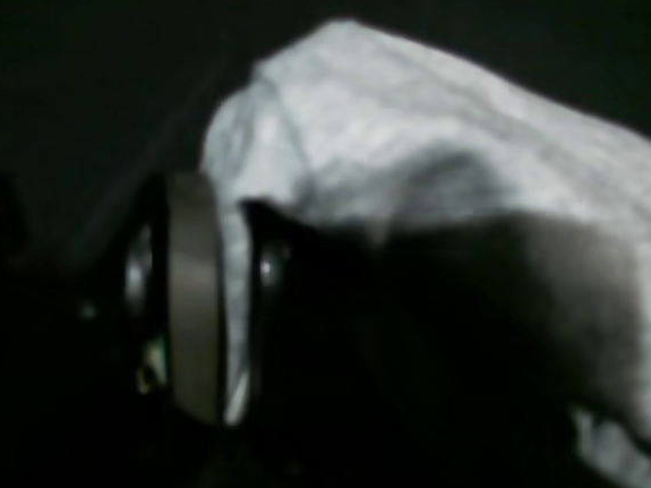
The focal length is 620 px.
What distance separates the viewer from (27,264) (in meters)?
0.27

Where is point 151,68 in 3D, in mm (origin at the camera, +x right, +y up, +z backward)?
(-89, 89, -303)

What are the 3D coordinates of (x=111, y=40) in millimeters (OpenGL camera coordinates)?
(-112, 107, -308)

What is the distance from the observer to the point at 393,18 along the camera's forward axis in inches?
12.38

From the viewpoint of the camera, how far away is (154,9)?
1.032 ft

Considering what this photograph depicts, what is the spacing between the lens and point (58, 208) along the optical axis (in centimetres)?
27.9

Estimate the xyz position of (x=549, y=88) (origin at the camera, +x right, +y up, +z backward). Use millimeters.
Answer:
(100, 71, -302)

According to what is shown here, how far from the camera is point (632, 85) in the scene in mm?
303

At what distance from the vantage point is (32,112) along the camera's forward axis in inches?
11.59

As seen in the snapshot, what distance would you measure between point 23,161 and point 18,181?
0.036 ft

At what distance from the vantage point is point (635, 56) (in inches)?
12.13

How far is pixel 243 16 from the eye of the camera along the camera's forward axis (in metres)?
0.31

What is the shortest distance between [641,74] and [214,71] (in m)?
0.20

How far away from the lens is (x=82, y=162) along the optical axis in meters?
0.29
